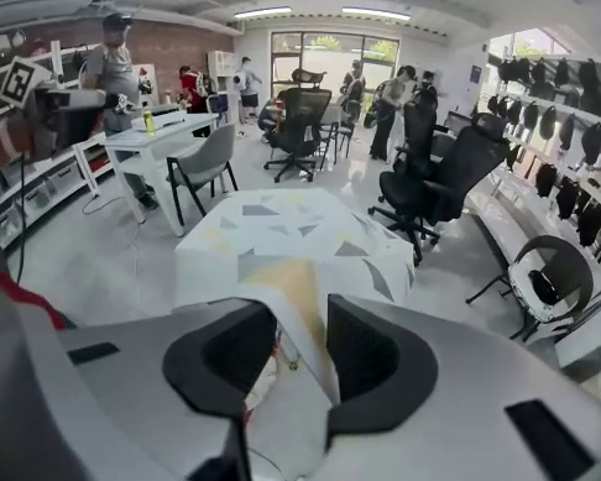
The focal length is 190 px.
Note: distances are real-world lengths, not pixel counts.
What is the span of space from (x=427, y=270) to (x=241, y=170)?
7.328 feet

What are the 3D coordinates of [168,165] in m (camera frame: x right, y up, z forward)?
(-0.849, 0.452, 0.980)

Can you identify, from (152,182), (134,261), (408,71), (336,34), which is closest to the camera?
(152,182)

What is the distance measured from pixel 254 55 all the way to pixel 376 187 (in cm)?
497.6

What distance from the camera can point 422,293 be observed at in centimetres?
115.0

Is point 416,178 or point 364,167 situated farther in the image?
point 364,167

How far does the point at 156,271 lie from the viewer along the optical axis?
1.150 meters

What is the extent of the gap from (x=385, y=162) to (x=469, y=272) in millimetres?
2089

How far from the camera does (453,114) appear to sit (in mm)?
3107

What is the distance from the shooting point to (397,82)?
6.037ft

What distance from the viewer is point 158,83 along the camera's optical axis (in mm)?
2368

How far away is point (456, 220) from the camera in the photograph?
1719mm

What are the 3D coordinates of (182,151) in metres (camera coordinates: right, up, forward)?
(-0.905, 0.644, 1.167)

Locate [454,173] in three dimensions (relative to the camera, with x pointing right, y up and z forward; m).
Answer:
(1.095, 0.427, 1.042)

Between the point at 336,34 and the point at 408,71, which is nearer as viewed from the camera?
the point at 408,71

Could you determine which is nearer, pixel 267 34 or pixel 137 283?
pixel 137 283

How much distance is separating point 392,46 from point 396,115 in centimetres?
283.6

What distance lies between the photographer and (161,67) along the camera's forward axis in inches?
86.75

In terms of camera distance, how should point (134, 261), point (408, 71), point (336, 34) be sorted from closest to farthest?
point (134, 261)
point (408, 71)
point (336, 34)

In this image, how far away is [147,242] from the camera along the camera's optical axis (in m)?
1.303

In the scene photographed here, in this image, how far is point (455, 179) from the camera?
1.026 metres

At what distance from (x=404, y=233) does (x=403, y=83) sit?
2150mm

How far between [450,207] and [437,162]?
3.557 ft
